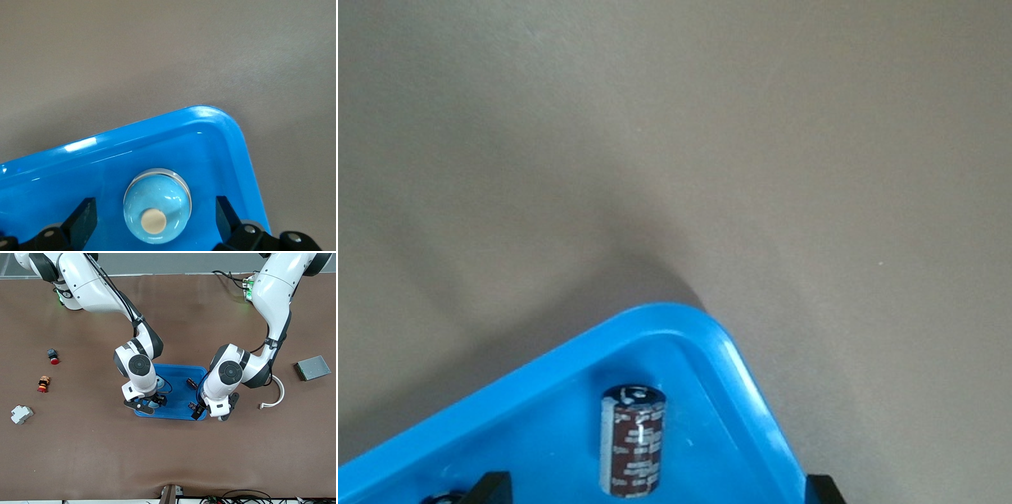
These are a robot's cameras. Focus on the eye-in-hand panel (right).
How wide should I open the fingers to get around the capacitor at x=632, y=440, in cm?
2.7
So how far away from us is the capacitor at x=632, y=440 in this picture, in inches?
8.7
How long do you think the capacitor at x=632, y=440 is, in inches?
2.0
